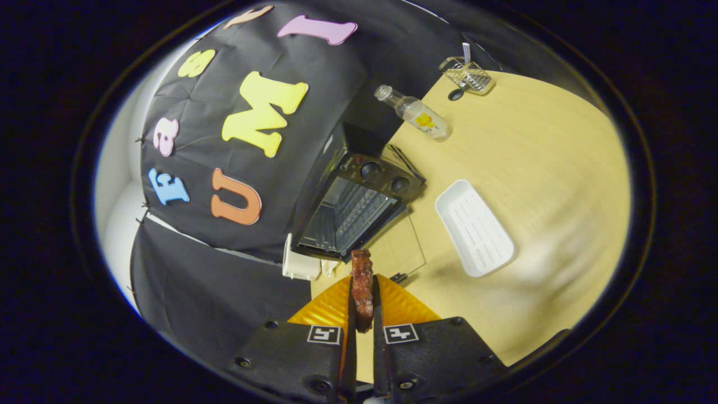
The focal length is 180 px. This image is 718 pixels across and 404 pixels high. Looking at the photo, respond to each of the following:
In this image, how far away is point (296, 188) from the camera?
2.518 feet

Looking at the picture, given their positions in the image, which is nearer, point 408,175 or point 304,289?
point 408,175

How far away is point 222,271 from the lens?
592 mm

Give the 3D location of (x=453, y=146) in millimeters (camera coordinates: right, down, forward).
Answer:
(212, -156, 350)

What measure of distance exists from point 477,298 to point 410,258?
17.8 centimetres

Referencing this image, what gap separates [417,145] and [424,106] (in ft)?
0.557

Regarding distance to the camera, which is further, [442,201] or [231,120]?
[231,120]

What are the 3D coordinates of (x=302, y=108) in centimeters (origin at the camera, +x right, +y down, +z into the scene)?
(-21.3, -40.8, 54.5)

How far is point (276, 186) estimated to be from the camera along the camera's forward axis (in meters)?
0.746

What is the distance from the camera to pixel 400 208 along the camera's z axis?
40.6 cm

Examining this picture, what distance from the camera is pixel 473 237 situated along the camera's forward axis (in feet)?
0.815

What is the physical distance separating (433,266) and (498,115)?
381mm

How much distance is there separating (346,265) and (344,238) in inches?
4.61

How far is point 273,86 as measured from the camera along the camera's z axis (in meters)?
0.459

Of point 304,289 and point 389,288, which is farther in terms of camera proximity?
point 304,289

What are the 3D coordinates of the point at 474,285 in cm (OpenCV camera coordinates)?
(17.8, 14.0, 21.4)

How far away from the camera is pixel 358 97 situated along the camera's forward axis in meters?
0.536

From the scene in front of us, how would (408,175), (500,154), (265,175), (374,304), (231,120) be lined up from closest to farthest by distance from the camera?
(374,304) → (500,154) → (408,175) → (231,120) → (265,175)

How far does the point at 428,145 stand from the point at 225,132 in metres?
0.776

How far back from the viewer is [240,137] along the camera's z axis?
56.6 centimetres

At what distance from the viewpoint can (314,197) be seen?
1.189 ft

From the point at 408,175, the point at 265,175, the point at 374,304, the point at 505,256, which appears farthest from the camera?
the point at 265,175

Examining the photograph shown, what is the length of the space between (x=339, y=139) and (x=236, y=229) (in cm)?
92.4
